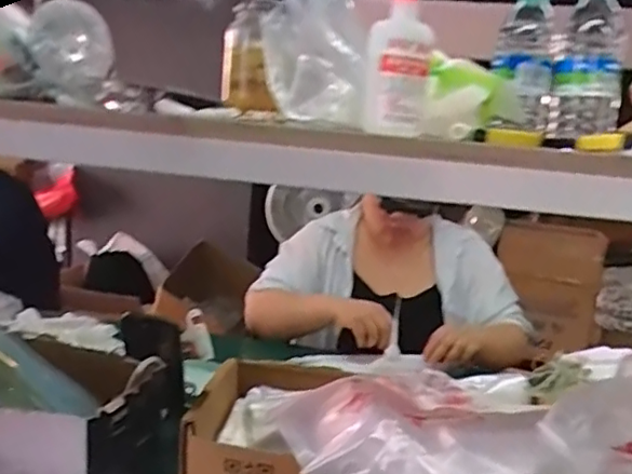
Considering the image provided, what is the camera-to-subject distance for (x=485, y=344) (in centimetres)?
114.3

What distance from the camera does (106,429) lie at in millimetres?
658

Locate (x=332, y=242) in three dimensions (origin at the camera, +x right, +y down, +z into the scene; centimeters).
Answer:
(3.4, 1.2, 133.9)

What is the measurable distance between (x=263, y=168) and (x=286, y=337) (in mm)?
878

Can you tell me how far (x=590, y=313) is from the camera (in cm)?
252.9

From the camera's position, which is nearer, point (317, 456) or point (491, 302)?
point (317, 456)

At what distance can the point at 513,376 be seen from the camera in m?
0.802

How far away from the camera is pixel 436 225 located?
4.262ft

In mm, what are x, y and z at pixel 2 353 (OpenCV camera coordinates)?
(-403, 151, 832)

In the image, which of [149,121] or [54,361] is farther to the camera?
[54,361]

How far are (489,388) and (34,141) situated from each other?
0.571m

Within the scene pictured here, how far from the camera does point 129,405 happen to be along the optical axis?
692 millimetres

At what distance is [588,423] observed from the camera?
51.3cm

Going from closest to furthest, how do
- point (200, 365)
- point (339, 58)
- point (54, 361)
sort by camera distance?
point (339, 58)
point (54, 361)
point (200, 365)

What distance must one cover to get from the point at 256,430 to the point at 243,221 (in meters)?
2.147

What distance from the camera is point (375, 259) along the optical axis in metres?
1.337

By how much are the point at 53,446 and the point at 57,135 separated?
30.8 cm

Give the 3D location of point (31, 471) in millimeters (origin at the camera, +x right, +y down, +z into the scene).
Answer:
(-290, 239, 650)

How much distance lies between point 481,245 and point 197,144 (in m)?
0.939

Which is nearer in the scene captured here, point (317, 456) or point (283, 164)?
point (283, 164)

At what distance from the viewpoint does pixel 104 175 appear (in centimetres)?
260.6

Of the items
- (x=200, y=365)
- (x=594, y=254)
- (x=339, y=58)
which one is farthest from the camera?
(x=594, y=254)

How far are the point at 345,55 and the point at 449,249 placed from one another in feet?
2.663
